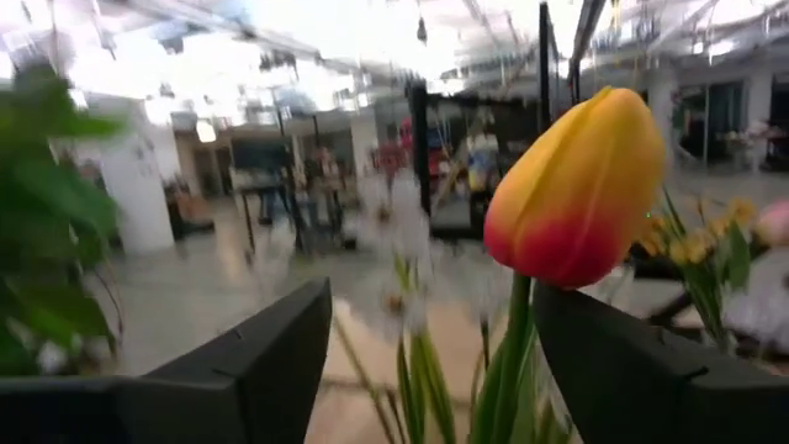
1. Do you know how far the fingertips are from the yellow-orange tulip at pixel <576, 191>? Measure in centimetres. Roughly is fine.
4cm
